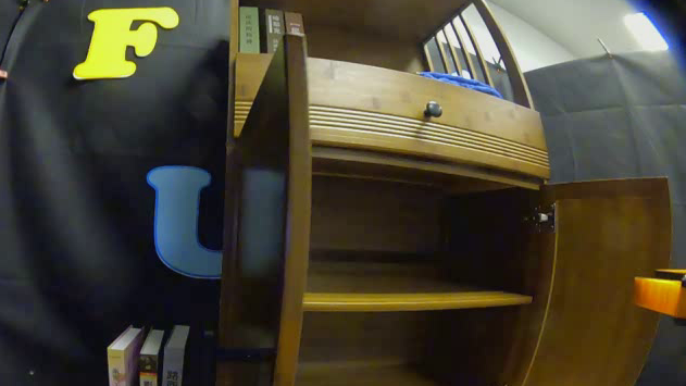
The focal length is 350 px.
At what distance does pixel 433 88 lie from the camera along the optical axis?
1.764ft

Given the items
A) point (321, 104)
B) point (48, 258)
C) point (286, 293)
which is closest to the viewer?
point (286, 293)

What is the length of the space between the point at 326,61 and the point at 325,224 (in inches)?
17.26

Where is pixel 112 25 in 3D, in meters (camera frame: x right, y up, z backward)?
(-0.601, 0.619, -0.771)

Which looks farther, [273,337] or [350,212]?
[350,212]

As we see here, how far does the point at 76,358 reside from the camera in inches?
24.06

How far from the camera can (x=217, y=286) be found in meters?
0.775

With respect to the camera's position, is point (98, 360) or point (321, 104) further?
point (98, 360)

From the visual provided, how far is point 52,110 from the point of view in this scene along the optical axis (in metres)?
0.665

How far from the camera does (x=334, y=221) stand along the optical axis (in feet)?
2.674

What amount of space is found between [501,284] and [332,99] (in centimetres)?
52.7

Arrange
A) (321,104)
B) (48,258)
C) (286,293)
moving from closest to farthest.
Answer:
(286,293)
(321,104)
(48,258)

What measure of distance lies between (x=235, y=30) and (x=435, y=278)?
0.684 m

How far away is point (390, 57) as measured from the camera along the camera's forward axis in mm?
1002

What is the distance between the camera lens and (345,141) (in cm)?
47.2

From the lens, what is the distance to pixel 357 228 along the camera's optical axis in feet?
2.728

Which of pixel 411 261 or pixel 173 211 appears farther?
pixel 411 261

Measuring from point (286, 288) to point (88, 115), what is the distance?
880 mm

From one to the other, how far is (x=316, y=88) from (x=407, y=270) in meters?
0.552

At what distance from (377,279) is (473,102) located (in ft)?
1.396

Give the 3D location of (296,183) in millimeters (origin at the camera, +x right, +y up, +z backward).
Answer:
(-21, 5, -161)

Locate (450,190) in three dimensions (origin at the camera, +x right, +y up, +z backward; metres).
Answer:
(0.276, 0.015, -0.856)

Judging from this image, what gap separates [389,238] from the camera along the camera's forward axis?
85.7 centimetres
